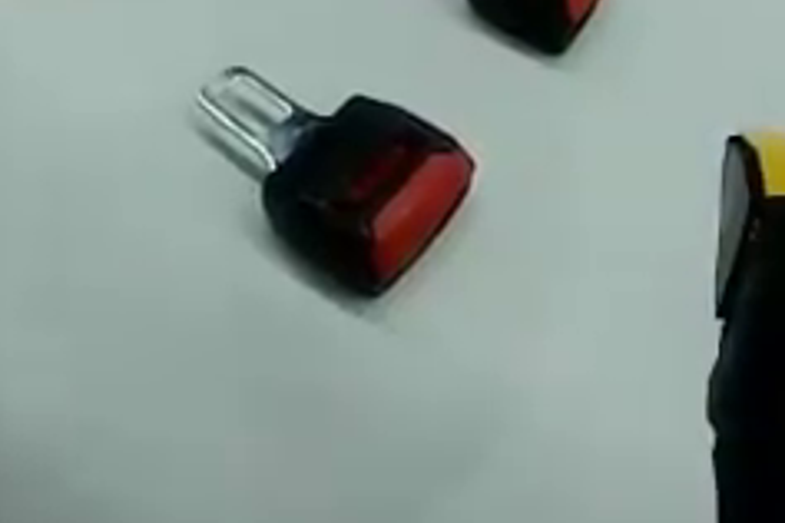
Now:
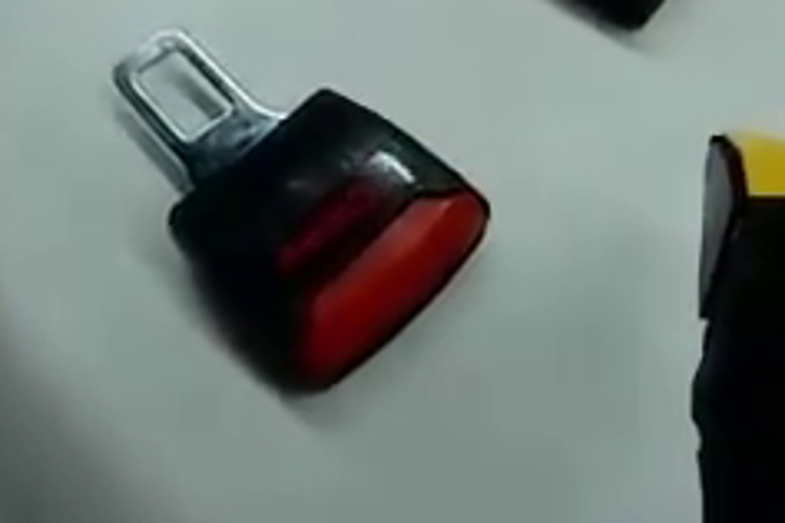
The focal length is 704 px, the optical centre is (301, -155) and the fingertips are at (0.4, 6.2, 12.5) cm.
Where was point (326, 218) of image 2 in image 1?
[375, 169]
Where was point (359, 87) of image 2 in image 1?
[377, 93]
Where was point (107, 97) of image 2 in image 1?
[189, 115]
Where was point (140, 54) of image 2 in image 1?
[213, 82]
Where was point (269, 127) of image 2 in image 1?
[320, 122]
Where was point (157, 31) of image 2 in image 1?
[224, 65]
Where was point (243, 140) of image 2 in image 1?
[303, 133]
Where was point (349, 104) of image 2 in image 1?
[376, 102]
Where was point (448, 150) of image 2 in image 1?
[437, 137]
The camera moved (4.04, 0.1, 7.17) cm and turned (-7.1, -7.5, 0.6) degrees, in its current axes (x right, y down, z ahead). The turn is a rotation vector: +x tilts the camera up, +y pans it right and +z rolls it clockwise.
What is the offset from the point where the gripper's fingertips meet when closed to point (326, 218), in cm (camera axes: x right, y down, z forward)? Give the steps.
Same point in image 1: (375, 169)
Lens distortion: significant, but it mostly cancels in the depth
With the camera's turn undone = (375, 169) rotated by (7.1, 7.5, -0.6) degrees = (467, 73)
Parallax in y = 73 - 218 = -145 px
Pixels from centre = 73 - (-155) = 228 px
Depth = (focal length · move down - pixels from centre · move ahead) / parallax = (704 · 0.1 - 228 · 7.17) / (-145) = (70.4 - 1634.76) / (-145) = -1564.36 / (-145) = 10.8 cm
Right of the camera ≈ 0.4 cm
Down from the camera ≈ 6.4 cm
Offset = (right, down, depth) - fingertips = (0.4, 6.4, 10.8) - (0.4, 6.2, 12.5) = (0.0, 0.2, -1.7) cm
Between the fingers? yes
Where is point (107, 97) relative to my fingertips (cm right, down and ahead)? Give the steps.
Same point in image 1: (189, 115)
Lens distortion: significant, but it mostly cancels in the depth
With the camera's turn undone = (189, 115) rotated by (7.1, 7.5, -0.6) degrees = (287, 17)
Parallax in x = 287 - 107 = 180 px
Pixels from centre = 287 - 301 = -14 px
Depth = (focal length · move right - pixels from centre · move ahead) / parallax = (704 · 4.04 - (-14) · 7.17) / 180 = (2844.16 - (-100.38)) / 180 = 2944.54 / 180 = 16.4 cm
Right of the camera ≈ -4.8 cm
Down from the camera ≈ 6.3 cm
Offset = (right, down, depth) - fingertips = (-4.8, 6.3, 16.4) - (0.4, 6.2, 12.5) = (-5.2, 0.1, 3.9) cm
Between the fingers? no
